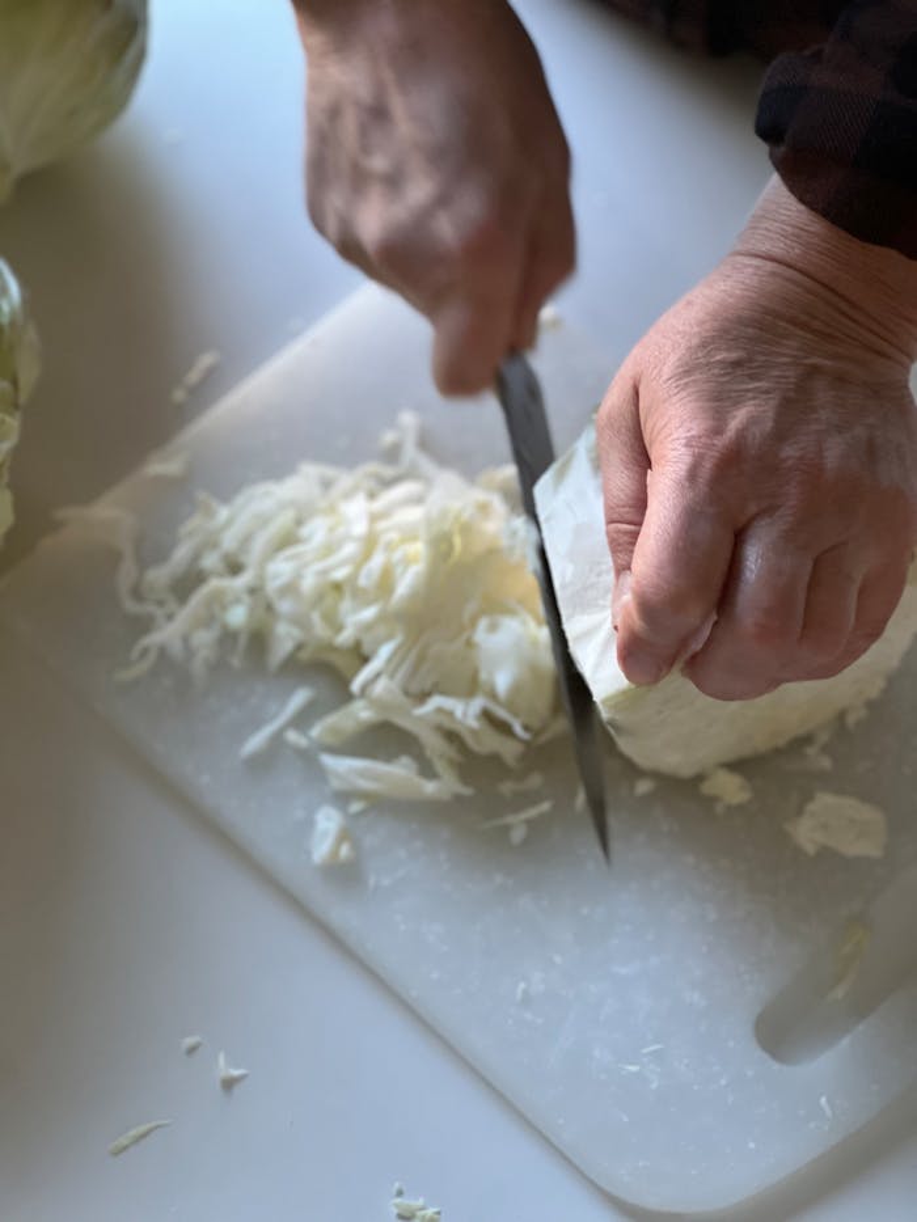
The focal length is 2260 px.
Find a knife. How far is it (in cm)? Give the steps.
Location: (532, 466)
Edges: (512, 352), (607, 859)
Size in pixels = √((607 − 512)² + (859 − 352)²) = 516 px
True size ≈ 16.5 cm
Distance = focal length × true size / size in pixels = 2260 × 16.5 / 516 = 72.3 cm
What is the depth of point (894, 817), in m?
0.726
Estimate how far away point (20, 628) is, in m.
0.785
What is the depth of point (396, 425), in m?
0.821
